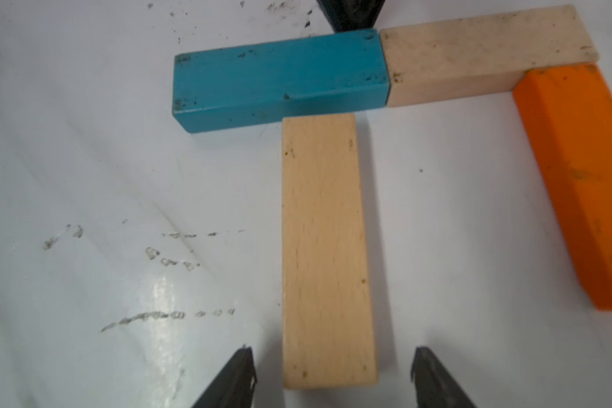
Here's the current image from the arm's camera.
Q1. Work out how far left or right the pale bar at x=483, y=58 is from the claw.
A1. Something like 63 millimeters right.

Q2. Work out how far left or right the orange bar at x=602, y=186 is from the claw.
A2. Something like 98 millimeters right.

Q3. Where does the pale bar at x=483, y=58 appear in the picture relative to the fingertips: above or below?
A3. In the picture, the pale bar at x=483, y=58 is above the fingertips.

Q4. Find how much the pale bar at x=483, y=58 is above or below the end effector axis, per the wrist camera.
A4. Approximately 83 millimeters up.

